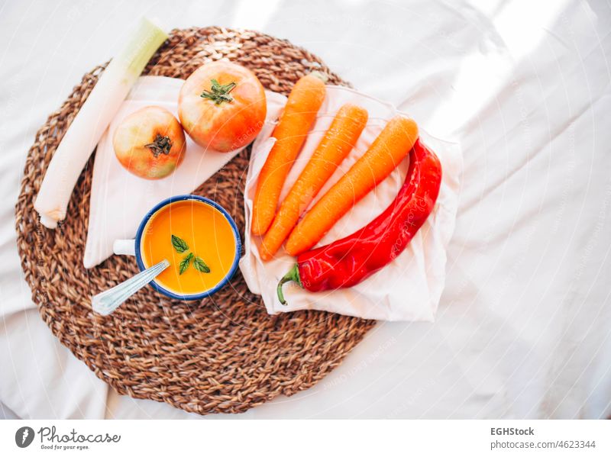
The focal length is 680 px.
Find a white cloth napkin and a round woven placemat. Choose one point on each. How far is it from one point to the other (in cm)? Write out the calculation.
White cloth napkin: pixel (396, 278), depth: about 65.7 cm
Round woven placemat: pixel (150, 320), depth: about 64.6 cm
Offset across the image: about 23.7 cm
Depth offset = 65.7 - 64.6 = 1.1 cm
Straight-line distance = sqrt(offset across the image^2 + depth offset^2) = sqrt(23.7^2 + 1.1^2) = 23.7 cm
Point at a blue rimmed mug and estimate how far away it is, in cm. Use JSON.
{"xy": [137, 247], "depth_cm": 61.1}
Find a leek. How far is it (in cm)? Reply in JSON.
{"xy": [95, 121], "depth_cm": 63.4}
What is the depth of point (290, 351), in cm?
65.0
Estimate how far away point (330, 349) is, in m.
0.65
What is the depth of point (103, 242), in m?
0.64
